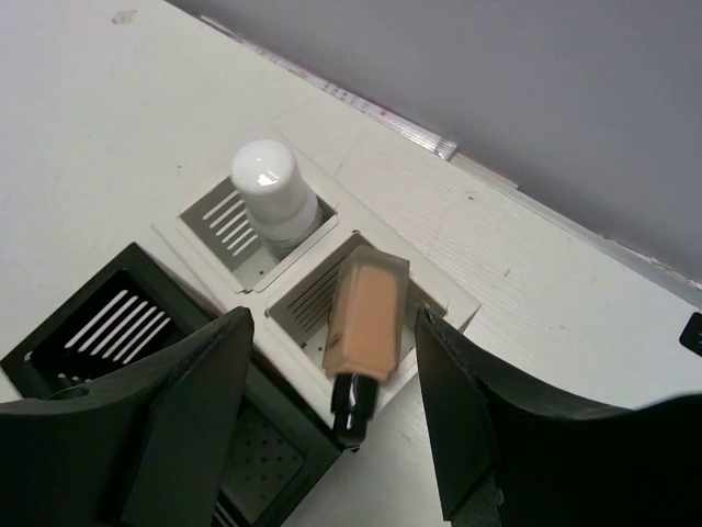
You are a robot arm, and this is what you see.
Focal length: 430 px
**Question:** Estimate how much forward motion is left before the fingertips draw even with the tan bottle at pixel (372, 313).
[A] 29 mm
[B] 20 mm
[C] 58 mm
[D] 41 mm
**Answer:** D

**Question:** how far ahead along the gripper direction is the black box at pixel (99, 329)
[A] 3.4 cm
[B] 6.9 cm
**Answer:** B

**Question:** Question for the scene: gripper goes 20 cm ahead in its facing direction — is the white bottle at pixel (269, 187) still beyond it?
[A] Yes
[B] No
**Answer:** B

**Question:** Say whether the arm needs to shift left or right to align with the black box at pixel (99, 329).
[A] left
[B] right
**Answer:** A

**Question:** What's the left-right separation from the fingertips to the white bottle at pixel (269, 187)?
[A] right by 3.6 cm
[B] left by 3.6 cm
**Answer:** B

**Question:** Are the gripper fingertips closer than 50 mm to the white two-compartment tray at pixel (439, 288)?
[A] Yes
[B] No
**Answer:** B

